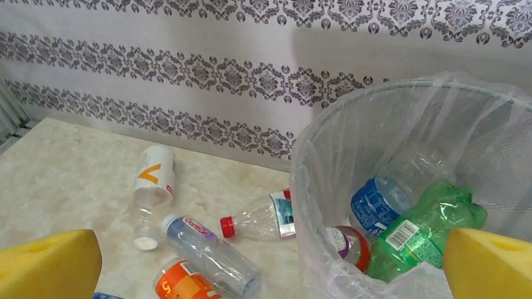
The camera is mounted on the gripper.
Dragging the green bottle located at (414, 240) to the left in the image: away from the centre or toward the centre?
Toward the centre
For a person standing where the camera is and facing the same way, which hand, left or right, is nearer to the green bottle located at (414, 240)?
Right
